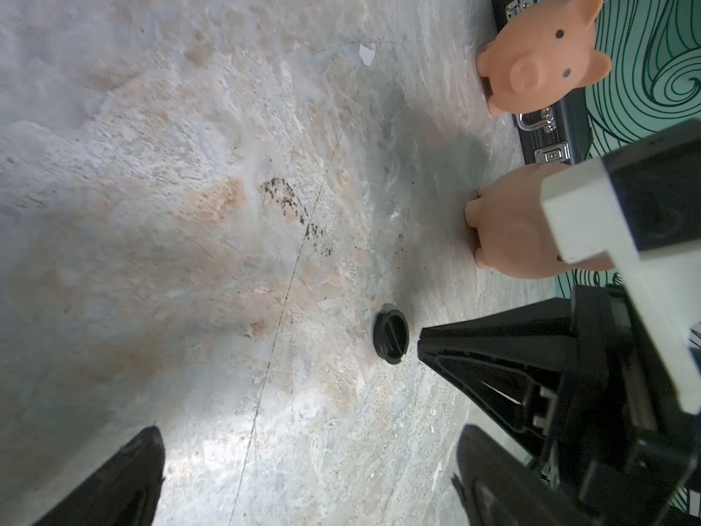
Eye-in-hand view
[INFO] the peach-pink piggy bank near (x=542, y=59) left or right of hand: Right.
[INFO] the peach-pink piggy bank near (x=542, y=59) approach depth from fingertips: 31.3 cm.
